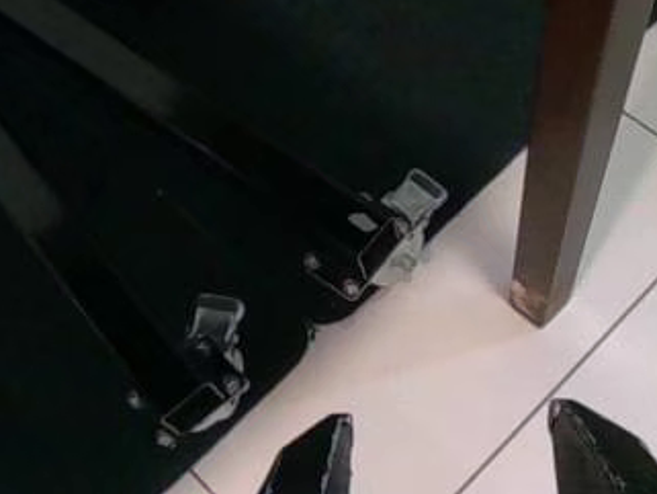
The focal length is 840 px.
Tell me how far into the scene the surface at (439, 236) sits, measured from the camera. A rough figure will do. Tell me briefly.
32 inches.

The surface at (600, 376) — depth? A rough figure will do. Tell me briefly.
Roughly 28 inches from the viewpoint.

Which of the surface at (565, 191) and the surface at (570, 68) is the camera farther from? Answer in a sentence.
The surface at (565, 191) is further.

Relative to the camera, is the surface at (353, 11) farther off than the surface at (119, 357)? Yes or no?
Yes

How far is the surface at (447, 230) from the surface at (353, 11)? A rough figure will do. Tell me briefly.
Straight line: 11 inches.

Quick one: depth of the surface at (447, 230)? A rough figure will do. Answer in a sentence.
Its depth is about 32 inches.

